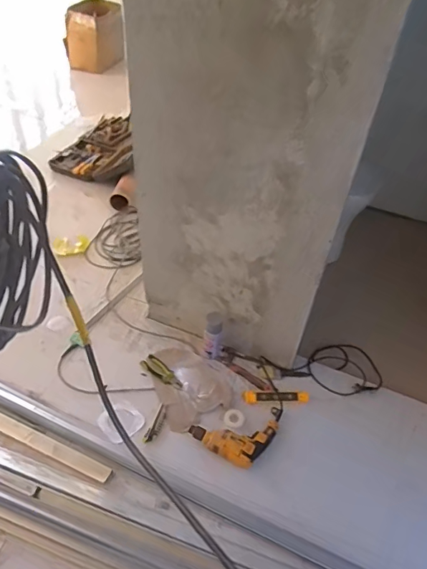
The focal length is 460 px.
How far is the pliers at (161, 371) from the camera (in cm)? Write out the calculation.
Edges: (144, 359), (182, 387)
Physical size across the line of sight ≈ 17.4 cm
Apparent size = √((182 − 144)² + (387 − 359)²) = 47 px
Distance = focal length × physical size ÷ apparent size = 460 × 17.4 ÷ 47 = 170.3 cm
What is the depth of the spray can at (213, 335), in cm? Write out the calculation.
Edges: (215, 312), (210, 359)
Physical size across the line of sight ≈ 17.6 cm
Apparent size = √((215 − 210)² + (359 − 312)²) = 47 px
Distance = focal length × physical size ÷ apparent size = 460 × 17.6 ÷ 47 = 172.3 cm
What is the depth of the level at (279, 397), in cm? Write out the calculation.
Edges: (242, 397), (309, 397)
Physical size across the line of sight ≈ 24.2 cm
Apparent size = 309 − 242 = 67 px
Distance = focal length × physical size ÷ apparent size = 460 × 24.2 ÷ 67 = 166.1 cm
